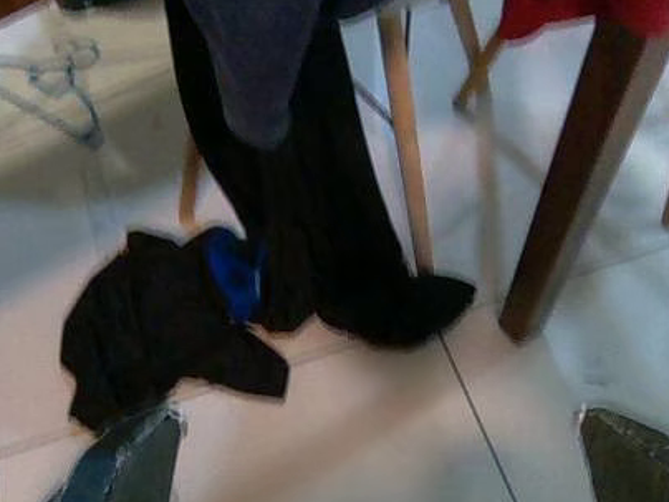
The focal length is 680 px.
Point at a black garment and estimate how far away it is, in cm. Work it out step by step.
Location: (149, 325)
Endpoints: (150, 234), (177, 381)
Span in pixels = √((177 − 150)² + (381 − 234)²) = 149 px
Real span ≈ 20.9 cm
Distance from the camera = focal length × real span / span in pixels = 680 × 20.9 / 149 = 95.4 cm
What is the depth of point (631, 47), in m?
0.473
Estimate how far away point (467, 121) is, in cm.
104.9
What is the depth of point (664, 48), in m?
0.476
